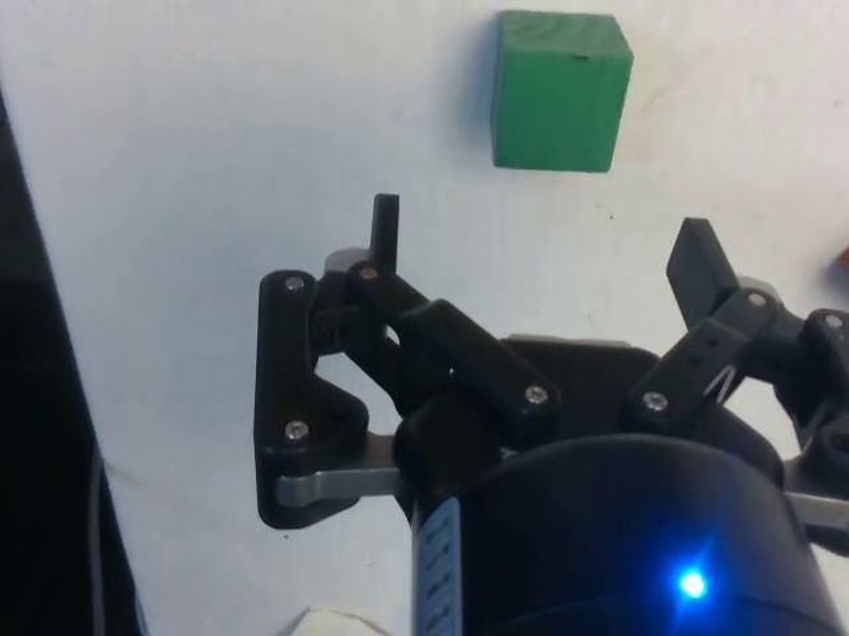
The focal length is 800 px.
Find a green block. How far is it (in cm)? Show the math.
Position in the image: (564, 62)
Endpoints: (495, 88), (625, 95)
Size in pixels = sqrt((625 - 495)^2 + (95 - 88)^2) = 130 px
Actual size: about 5.1 cm
Depth = focal length * actual size / size in pixels = 800 * 5.1 / 130 = 31.4 cm
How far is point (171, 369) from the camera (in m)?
0.49
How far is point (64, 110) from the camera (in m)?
0.39
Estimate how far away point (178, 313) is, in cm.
46.1
